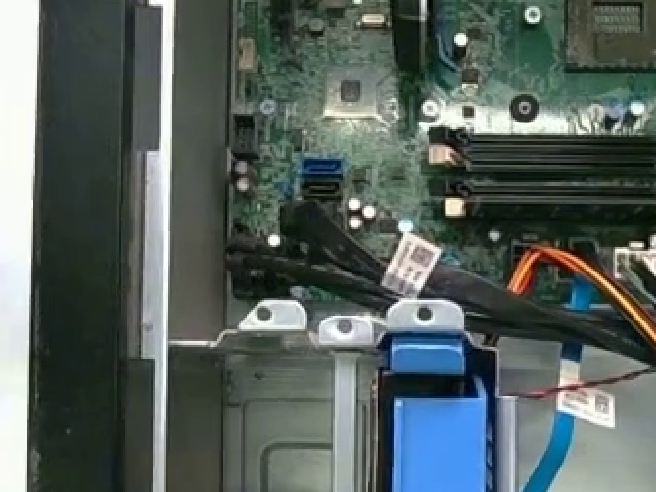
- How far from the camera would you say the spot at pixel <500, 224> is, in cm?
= 30.9
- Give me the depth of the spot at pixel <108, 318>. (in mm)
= 163
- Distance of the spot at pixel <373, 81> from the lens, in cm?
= 32.9
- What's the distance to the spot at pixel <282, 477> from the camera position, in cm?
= 32.4
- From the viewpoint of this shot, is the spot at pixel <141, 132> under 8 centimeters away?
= No
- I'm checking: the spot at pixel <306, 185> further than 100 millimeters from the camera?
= Yes
